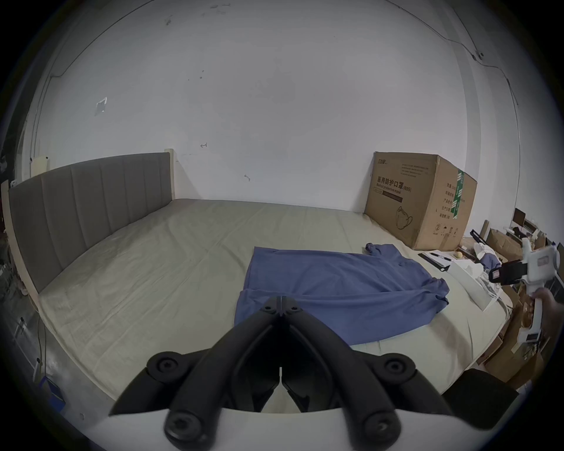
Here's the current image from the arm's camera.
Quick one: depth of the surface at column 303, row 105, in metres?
0.939 m
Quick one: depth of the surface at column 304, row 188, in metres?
1.163 m
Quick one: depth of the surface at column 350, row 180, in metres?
1.154 m
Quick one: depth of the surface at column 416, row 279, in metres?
0.436 m
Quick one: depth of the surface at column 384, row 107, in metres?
0.924 m
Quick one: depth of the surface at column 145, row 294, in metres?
0.293 m
